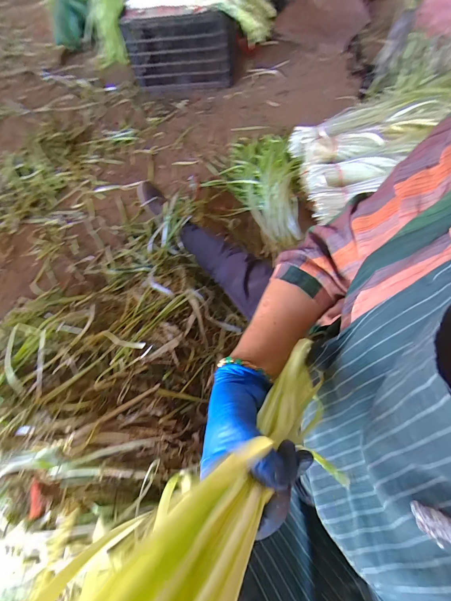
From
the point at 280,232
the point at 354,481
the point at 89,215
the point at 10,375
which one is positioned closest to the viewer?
the point at 354,481

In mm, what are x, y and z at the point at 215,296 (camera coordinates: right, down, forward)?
(-28, -12, 748)

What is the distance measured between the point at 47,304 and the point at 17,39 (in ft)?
5.202

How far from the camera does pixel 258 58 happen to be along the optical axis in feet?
4.343

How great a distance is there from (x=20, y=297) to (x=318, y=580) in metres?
1.024

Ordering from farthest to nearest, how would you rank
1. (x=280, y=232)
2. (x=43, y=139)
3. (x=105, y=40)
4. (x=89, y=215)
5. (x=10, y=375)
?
(x=105, y=40), (x=43, y=139), (x=89, y=215), (x=280, y=232), (x=10, y=375)

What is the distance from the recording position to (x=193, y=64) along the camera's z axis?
3.920ft

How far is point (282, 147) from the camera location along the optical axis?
1.030 m

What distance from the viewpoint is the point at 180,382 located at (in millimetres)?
593

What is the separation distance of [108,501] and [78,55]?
80.11 inches

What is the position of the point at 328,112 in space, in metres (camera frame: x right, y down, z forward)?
(0.483, -0.882, 1.238)

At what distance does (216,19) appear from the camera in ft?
3.427

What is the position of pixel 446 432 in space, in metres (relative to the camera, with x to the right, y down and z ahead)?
(0.122, 0.073, 0.146)

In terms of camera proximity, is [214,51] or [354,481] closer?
[354,481]

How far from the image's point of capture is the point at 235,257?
0.634 meters

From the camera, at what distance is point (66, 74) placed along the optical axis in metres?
1.259

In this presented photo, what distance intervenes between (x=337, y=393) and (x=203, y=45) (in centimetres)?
151.0

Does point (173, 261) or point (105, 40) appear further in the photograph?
point (105, 40)

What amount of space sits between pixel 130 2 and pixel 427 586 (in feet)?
5.246

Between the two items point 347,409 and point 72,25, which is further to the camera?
point 72,25

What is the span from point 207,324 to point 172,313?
92 mm

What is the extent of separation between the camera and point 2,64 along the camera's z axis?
1.432 m

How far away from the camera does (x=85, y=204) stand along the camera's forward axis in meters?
1.052
